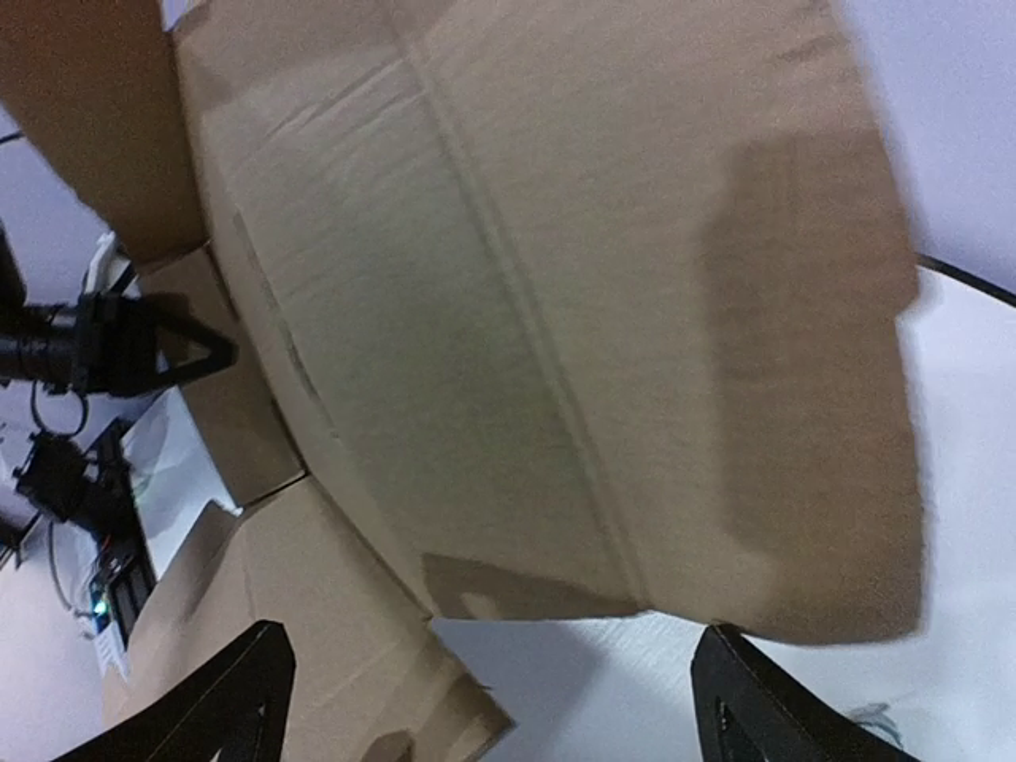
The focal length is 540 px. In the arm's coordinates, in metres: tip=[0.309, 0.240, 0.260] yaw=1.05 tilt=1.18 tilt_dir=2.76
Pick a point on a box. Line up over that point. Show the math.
Box: at (669, 277)
Spot straight below the gripper: (625, 727)
Offset right in the image ≈ 0.041 m
Offset up in the image ≈ 0.033 m
Image right, in the arm's axes = (cos(yaw), sin(yaw)) = (cos(1.05), sin(1.05)) = (0.498, 0.867)
Image up, in the arm's axes = (-sin(yaw), cos(yaw)) = (-0.867, 0.498)
Move = offset right · image right + offset up · image up = 0.041 · (0.498, 0.867) + 0.033 · (-0.867, 0.498) = (-0.008, 0.052) m
Goal = tip + move = (0.309, 0.240) + (-0.008, 0.052) = (0.301, 0.292) m
Distance to move = √((-0.008)² + 0.052²) = 0.053 m
Already lined up (within 0.02 m)? 0.053 ≥ 0.02, so no
